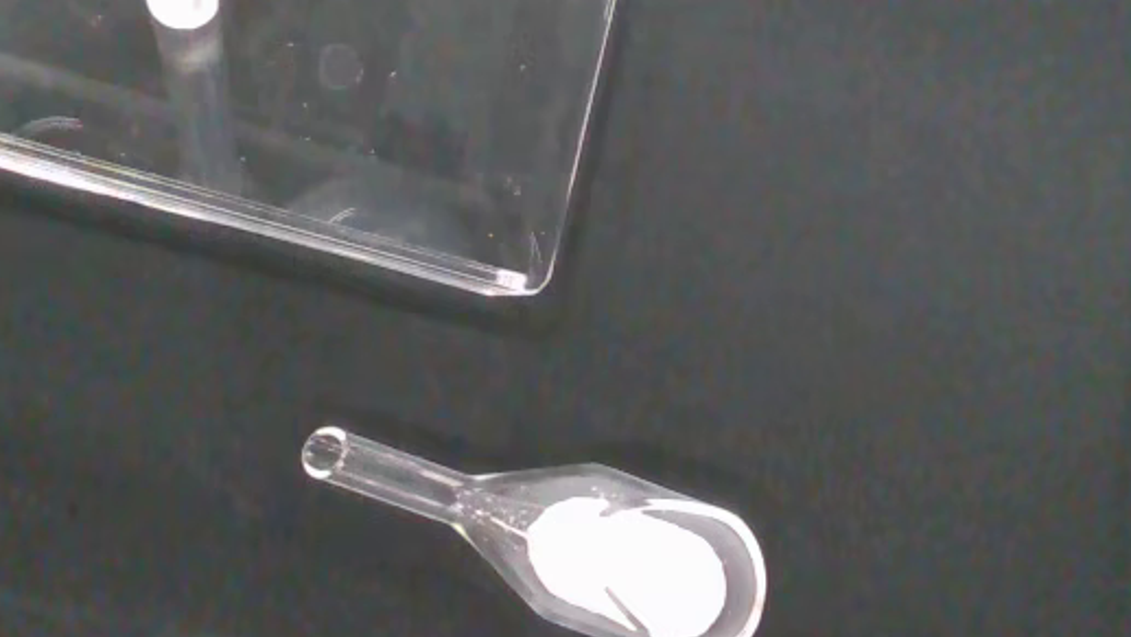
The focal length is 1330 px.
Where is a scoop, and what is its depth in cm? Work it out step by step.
Pixel: (635, 565)
Edge pixels: (307, 444), (759, 610)
Size in pixels = sqrt((759 - 307)**2 + (610 - 444)**2) = 482 px
Physical size ~ 10.9 cm
Distance = focal length * physical size / size in pixels = 1330 * 10.9 / 482 = 30.1 cm
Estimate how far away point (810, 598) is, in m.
0.322
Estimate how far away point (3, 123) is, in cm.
30.7
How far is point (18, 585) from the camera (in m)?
0.283
